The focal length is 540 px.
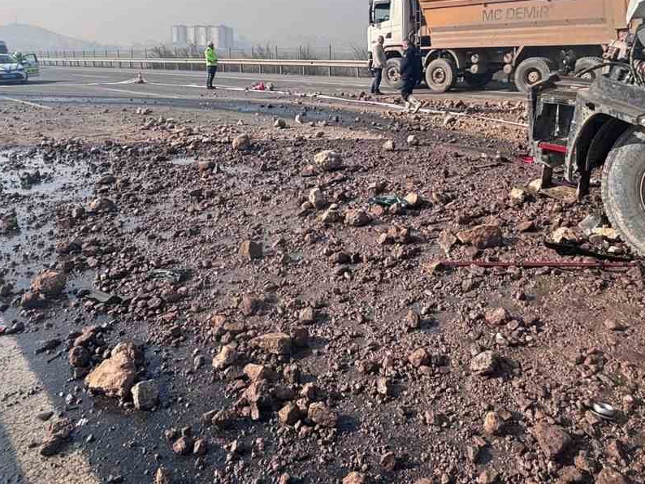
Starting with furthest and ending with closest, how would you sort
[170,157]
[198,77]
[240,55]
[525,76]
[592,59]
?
[240,55] → [198,77] → [525,76] → [170,157] → [592,59]

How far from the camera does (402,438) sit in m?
2.21

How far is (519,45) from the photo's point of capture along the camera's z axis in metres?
11.9

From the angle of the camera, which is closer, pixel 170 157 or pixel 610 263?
pixel 610 263

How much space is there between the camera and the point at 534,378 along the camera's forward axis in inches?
95.0

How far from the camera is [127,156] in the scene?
745 centimetres

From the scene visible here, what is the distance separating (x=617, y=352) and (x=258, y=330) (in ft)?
5.83

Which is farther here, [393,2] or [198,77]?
[198,77]

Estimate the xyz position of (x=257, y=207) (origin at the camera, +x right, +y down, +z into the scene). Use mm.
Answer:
(-553, -336, 4871)

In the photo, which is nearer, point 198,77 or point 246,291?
point 246,291

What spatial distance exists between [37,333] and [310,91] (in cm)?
1310

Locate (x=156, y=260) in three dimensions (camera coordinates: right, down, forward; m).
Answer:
(-1.15, 0.10, 3.99)

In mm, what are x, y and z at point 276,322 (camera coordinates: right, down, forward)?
(-232, 413, 3035)

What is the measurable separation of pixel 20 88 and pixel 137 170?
18266mm

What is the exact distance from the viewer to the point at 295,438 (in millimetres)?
2264

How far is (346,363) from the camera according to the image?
2.67 metres

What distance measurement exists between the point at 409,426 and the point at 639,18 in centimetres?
328

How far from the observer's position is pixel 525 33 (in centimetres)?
1173

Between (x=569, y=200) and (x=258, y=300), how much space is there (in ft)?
8.81

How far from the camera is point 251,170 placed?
6139 millimetres

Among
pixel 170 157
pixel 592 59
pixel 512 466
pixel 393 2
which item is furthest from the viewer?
pixel 393 2

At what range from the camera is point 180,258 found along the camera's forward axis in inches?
157

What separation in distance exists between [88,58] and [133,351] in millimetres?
62227
